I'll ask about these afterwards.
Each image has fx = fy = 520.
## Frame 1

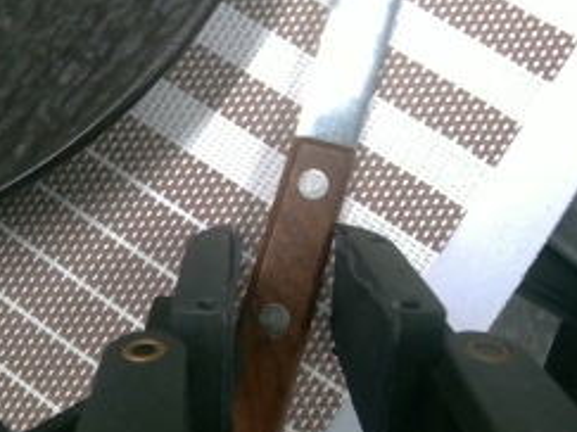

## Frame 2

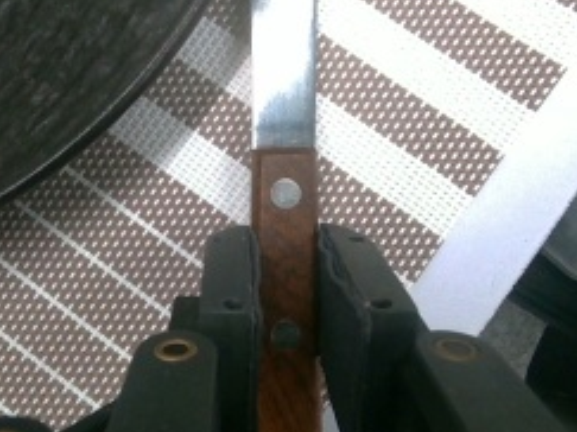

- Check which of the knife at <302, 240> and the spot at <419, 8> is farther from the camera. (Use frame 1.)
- the spot at <419, 8>
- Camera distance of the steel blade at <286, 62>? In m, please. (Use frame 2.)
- ~0.098 metres
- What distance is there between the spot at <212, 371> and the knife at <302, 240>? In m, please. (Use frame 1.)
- ~0.034 metres
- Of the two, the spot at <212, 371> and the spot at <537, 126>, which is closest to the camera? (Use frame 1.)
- the spot at <212, 371>
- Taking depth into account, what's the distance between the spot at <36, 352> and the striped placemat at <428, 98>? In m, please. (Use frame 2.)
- ~0.103 metres
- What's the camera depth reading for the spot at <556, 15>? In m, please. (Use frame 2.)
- ~0.119 metres
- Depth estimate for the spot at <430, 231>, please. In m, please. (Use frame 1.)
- ~0.116 metres
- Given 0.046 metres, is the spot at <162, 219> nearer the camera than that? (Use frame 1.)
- no
